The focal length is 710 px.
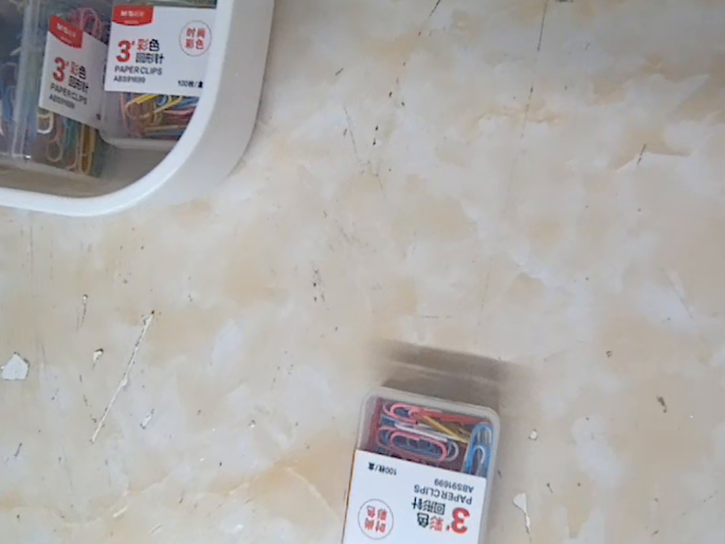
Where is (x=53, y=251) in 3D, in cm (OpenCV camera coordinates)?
(-13.5, -0.9, 32.1)

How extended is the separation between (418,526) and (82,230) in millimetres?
186

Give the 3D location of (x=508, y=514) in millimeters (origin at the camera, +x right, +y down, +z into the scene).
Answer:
(56, 86, 269)

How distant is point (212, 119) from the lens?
0.24m

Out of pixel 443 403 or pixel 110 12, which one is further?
pixel 110 12

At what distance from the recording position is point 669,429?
25.7 cm

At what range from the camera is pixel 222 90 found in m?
0.24

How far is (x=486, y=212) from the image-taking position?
0.28 meters

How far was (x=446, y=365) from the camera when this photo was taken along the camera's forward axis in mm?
278

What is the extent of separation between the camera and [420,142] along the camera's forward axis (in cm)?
28.4

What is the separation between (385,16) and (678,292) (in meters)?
0.15

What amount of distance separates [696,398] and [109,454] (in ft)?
0.78

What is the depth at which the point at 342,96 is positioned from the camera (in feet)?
0.96

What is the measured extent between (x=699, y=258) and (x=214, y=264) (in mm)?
192

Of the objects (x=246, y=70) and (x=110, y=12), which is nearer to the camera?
(x=246, y=70)

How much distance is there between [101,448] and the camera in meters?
0.31

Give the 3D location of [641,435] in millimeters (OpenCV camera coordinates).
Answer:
(104, 56, 259)

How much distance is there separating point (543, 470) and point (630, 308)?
0.216 feet

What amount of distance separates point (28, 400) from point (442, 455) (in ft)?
0.61

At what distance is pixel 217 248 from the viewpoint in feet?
0.99
